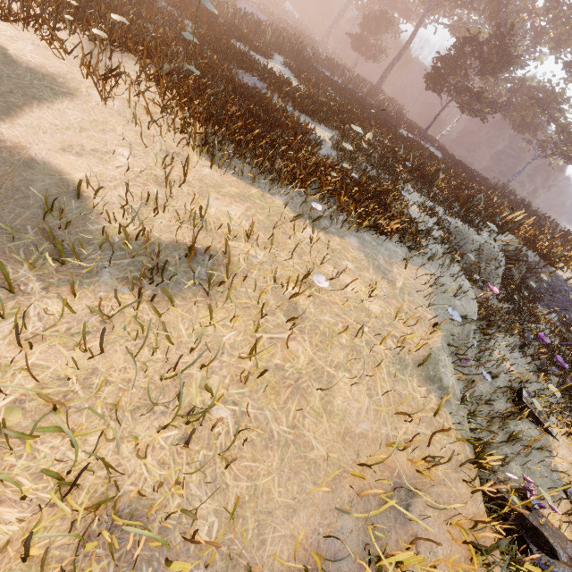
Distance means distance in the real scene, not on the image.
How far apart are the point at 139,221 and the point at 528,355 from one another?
389 inches

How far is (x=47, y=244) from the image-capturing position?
2.77 metres

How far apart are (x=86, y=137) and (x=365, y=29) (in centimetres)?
4974

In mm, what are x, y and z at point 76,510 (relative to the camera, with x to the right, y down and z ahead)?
(-1225, 1314, 1672)

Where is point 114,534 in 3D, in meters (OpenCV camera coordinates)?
(-1.03, 1.49, 1.72)

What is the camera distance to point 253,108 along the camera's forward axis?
6.88m

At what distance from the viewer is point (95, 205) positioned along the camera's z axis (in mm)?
3254

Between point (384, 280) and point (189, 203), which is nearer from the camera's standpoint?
point (189, 203)

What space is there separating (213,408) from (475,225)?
1198 centimetres

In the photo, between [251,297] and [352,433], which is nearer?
[352,433]

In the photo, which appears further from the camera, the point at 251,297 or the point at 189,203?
the point at 189,203

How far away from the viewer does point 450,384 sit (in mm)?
3781

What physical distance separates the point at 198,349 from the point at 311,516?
1.65 metres

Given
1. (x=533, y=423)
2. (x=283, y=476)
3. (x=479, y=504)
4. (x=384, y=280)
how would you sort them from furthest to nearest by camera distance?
(x=533, y=423)
(x=384, y=280)
(x=479, y=504)
(x=283, y=476)

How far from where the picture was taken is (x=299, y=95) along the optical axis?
11.0 meters

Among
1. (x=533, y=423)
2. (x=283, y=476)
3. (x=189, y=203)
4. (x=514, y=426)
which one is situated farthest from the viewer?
(x=533, y=423)

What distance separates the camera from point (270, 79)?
33.9 ft

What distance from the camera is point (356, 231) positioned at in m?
5.52

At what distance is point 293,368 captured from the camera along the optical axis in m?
2.95

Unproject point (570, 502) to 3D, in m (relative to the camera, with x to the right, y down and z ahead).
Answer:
(4.86, 3.70, 4.89)

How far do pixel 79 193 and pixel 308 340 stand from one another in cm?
301

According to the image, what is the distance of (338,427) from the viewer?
2.75 metres

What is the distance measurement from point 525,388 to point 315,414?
6.79 metres
